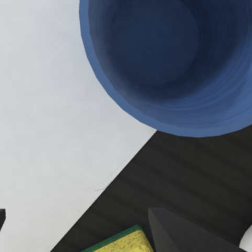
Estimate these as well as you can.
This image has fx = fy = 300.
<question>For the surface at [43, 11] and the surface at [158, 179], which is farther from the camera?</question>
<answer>the surface at [158, 179]</answer>
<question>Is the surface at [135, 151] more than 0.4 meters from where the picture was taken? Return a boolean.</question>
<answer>false</answer>
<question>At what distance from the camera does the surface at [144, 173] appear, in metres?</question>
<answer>~0.198 meters</answer>
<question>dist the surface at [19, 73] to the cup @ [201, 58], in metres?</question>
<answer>~0.108 meters</answer>
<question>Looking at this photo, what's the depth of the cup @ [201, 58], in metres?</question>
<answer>~0.175 meters</answer>
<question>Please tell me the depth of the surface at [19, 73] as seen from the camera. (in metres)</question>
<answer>~0.177 meters</answer>
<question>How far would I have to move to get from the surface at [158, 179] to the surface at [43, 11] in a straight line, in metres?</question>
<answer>~0.127 meters</answer>
